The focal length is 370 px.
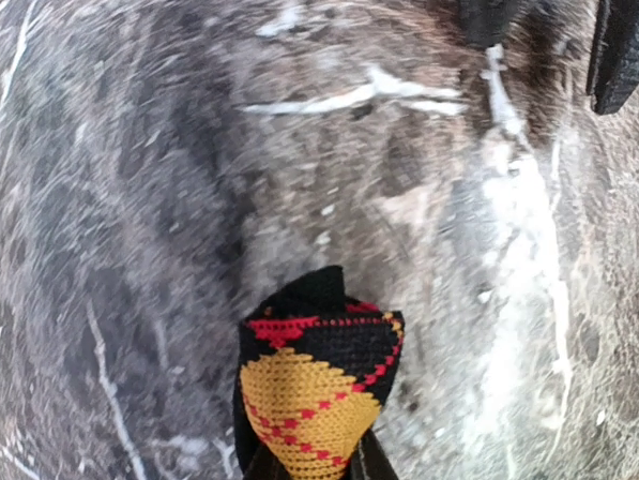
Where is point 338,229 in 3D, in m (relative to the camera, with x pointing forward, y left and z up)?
(0.112, -0.006, 0.003)

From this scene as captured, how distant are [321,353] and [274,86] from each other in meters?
0.088

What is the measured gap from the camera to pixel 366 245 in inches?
4.34

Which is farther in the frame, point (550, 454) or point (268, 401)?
point (550, 454)

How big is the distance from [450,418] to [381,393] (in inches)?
1.87

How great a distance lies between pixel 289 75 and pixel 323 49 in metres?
0.015

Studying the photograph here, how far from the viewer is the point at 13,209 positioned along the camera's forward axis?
135 mm

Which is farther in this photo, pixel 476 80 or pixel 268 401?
pixel 476 80

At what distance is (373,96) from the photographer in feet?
0.361

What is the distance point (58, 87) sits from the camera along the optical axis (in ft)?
0.430

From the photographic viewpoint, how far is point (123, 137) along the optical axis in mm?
124

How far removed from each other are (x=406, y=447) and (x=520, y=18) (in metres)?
0.154

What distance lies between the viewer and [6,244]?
0.444 ft

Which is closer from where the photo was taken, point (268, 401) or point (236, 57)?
point (268, 401)

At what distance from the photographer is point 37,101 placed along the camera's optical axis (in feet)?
0.438

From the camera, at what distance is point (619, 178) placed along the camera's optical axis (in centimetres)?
9.7

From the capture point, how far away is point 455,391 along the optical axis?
0.105m

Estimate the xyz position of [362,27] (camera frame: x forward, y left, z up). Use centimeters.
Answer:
(11.1, -1.5, 7.2)

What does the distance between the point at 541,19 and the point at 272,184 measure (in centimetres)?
11.5

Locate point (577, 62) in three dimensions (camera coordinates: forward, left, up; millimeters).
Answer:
(99, -93, 63)

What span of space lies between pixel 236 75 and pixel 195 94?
0.054 feet
